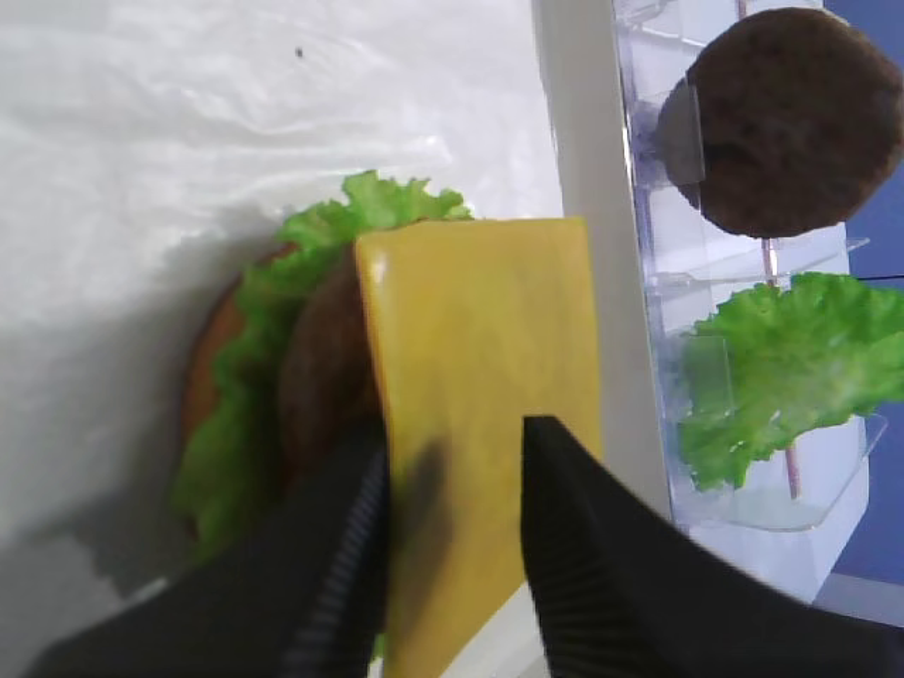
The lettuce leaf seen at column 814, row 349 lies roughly 0.225 m from the fingertips.
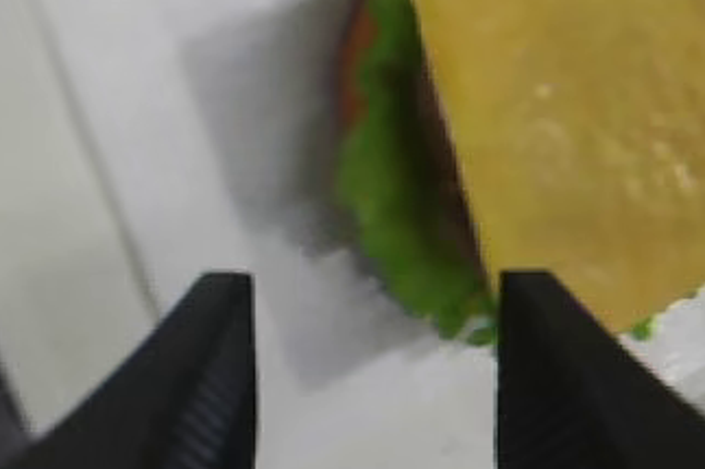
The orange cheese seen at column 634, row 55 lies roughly 0.100 m from the fingertips.
